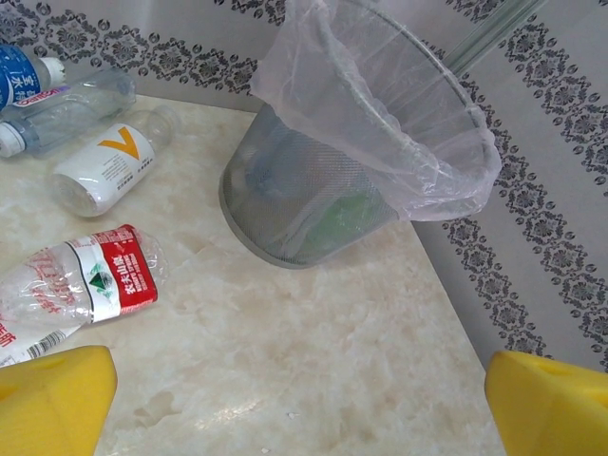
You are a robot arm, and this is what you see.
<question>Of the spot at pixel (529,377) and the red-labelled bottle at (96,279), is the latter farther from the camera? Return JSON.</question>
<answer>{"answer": true}</answer>
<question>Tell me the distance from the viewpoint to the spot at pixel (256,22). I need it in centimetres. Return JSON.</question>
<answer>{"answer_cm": 51.7}</answer>
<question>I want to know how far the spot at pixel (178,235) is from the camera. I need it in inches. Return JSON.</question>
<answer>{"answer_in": 18.8}</answer>
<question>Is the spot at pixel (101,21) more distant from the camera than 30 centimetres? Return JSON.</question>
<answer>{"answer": true}</answer>
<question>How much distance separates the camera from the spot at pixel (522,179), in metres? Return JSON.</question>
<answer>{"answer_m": 0.674}</answer>
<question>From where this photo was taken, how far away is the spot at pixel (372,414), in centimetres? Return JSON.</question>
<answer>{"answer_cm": 51.4}</answer>
